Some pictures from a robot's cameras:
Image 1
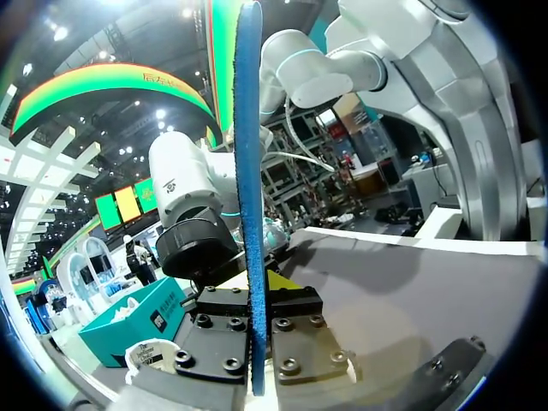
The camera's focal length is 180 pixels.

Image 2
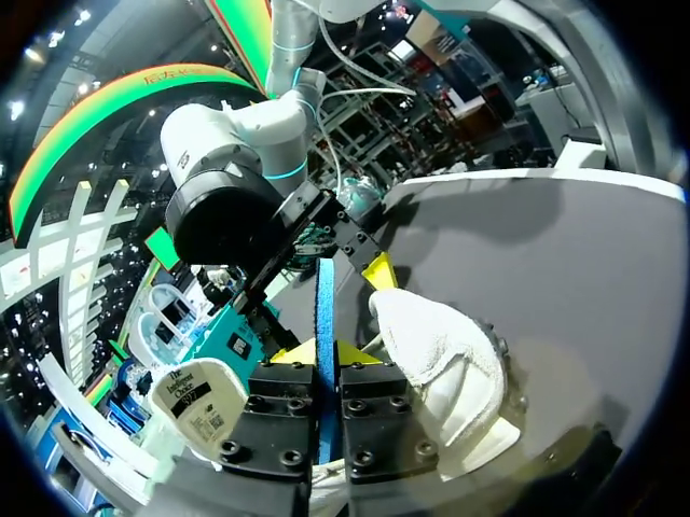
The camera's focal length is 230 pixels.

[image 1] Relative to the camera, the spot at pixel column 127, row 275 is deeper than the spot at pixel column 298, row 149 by 171 centimetres.
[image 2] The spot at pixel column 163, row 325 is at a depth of 427 centimetres.
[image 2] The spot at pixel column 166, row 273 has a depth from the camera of 599 centimetres.
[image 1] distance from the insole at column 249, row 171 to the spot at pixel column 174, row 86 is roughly 538 centimetres
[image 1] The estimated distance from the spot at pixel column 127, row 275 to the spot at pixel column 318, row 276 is 624 centimetres.
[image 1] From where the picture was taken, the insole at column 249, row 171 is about 6 centimetres away.
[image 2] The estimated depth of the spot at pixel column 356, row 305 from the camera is 38 centimetres.
